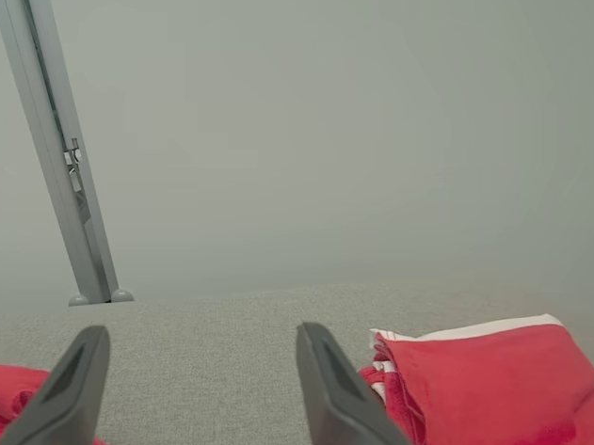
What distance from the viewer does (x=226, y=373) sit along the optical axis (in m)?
0.338

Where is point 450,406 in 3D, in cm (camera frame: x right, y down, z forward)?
(8.0, 9.8, 25.5)

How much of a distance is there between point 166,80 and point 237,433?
52.6 cm

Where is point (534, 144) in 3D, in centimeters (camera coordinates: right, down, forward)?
(31.7, -10.2, 73.9)

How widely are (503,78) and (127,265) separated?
60.2 cm

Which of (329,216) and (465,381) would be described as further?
(329,216)

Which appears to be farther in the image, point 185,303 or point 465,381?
point 185,303

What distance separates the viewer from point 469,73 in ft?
2.296

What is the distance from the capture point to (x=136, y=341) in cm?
38.4

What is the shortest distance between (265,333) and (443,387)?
16.8 centimetres

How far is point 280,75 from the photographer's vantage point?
2.216 feet

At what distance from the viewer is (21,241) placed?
0.705 m

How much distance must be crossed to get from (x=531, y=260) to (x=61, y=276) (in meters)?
0.757

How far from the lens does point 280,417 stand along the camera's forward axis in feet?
0.967

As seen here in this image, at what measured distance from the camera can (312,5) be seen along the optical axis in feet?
2.138

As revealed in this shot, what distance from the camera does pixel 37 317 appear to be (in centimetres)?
44.6

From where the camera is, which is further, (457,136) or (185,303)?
(457,136)

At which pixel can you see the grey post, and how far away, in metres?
(47, 111), 0.654 metres
